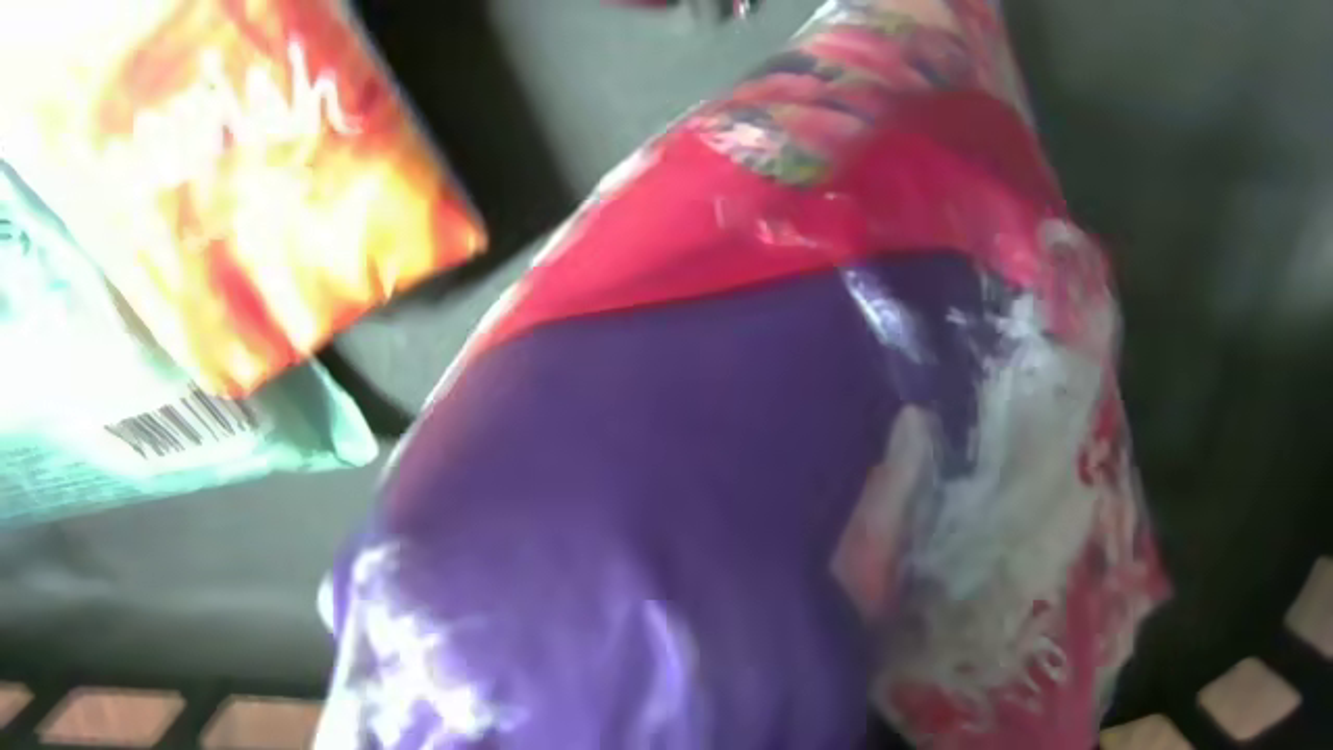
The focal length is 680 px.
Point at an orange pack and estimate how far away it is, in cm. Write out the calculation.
Location: (211, 132)
Opposite edges: (79, 237), (374, 53)
Size in the image = √((374 - 79)² + (237 - 53)²) = 348 px
True size ≈ 4.9 cm
Depth = focal length · true size / size in the image = 680 · 4.9 / 348 = 9.6 cm
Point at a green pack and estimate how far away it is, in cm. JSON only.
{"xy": [117, 436], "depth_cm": 12.6}
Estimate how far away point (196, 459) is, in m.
0.132
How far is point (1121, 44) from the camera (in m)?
0.125
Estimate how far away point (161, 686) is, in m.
0.165
